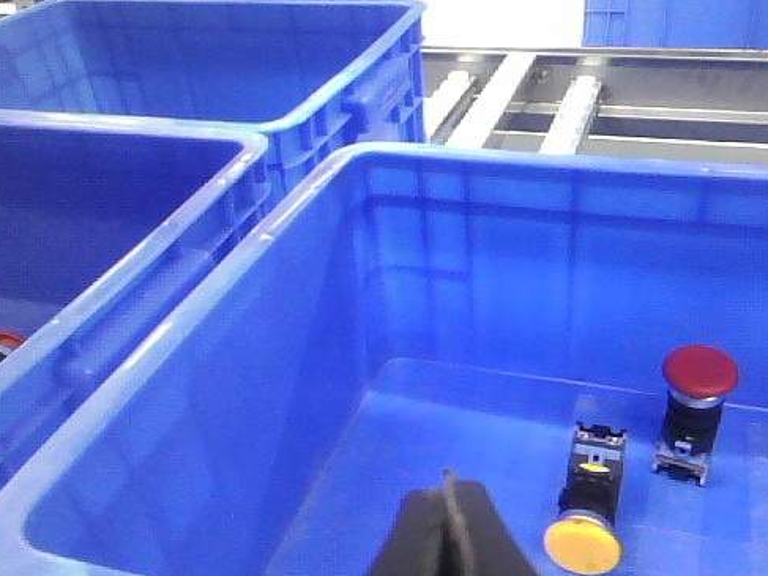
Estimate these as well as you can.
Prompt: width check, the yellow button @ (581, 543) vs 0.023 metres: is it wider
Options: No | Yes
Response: Yes

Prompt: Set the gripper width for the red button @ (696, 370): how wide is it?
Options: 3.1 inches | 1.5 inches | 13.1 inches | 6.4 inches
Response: 1.5 inches

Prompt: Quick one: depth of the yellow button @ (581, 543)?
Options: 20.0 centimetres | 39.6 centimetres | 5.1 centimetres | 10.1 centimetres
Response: 39.6 centimetres

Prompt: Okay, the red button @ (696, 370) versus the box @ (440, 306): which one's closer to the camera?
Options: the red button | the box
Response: the red button

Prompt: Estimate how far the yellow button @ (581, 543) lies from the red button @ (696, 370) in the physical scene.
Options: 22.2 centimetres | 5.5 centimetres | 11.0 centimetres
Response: 11.0 centimetres

